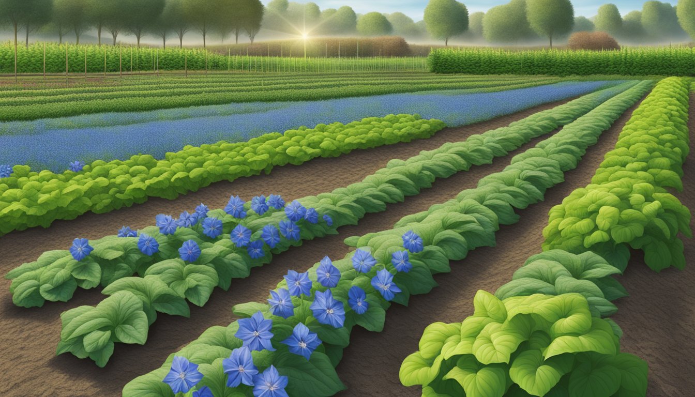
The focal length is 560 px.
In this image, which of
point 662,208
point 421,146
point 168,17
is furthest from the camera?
point 168,17

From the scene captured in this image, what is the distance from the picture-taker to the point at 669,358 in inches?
129

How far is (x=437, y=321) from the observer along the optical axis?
3756 millimetres

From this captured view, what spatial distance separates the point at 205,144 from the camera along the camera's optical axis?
8438 millimetres

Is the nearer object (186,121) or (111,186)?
(111,186)

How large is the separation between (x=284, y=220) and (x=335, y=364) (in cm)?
196

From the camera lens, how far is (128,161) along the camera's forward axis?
23.5ft

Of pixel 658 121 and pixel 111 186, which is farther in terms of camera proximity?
pixel 658 121

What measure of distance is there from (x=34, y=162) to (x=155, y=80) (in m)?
17.5

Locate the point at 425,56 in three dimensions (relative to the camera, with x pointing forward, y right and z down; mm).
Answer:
(59281, 8288, -15117)

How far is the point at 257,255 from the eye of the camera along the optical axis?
14.9 feet

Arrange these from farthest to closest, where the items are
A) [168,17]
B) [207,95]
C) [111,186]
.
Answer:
[168,17] > [207,95] > [111,186]

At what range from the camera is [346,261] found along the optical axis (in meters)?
4.02

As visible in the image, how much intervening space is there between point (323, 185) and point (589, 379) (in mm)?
4820

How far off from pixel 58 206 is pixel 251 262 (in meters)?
2.58

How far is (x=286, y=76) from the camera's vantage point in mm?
28562

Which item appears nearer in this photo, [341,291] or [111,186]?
[341,291]

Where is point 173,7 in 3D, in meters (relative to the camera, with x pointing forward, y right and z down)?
(49.06, -15.34, -16.84)

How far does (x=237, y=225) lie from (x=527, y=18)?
7168 cm

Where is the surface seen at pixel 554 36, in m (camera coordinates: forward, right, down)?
(67.94, 25.28, -19.79)

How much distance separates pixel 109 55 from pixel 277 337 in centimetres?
3359

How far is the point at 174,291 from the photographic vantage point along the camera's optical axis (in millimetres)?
3838

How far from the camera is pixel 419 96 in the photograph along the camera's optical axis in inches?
579
